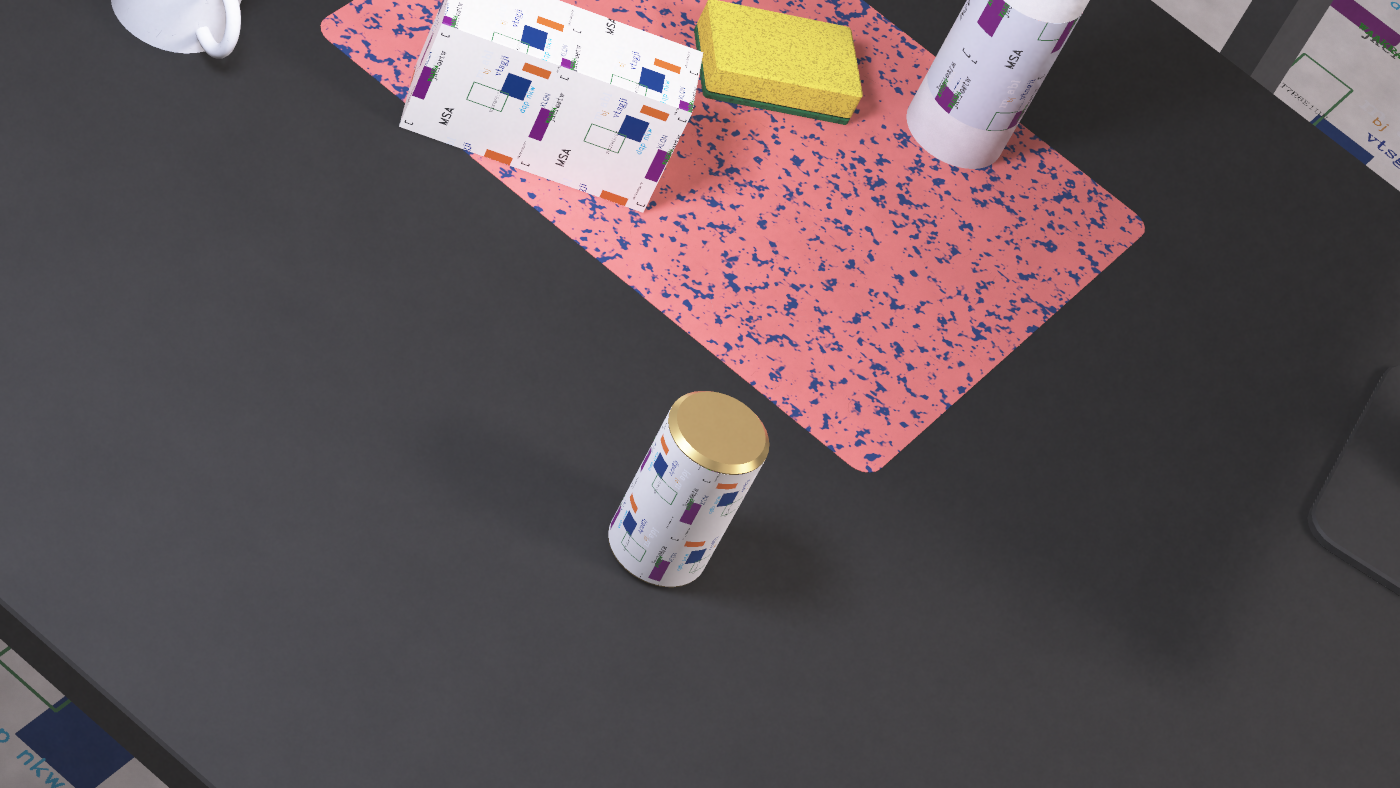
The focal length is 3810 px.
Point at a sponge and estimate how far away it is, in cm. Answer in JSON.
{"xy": [778, 62], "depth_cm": 272.6}
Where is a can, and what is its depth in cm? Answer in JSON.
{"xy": [688, 488], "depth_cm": 232.8}
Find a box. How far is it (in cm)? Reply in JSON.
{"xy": [555, 93], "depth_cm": 255.3}
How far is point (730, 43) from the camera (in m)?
2.72
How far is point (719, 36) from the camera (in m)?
2.72
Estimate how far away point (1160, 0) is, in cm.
460.8
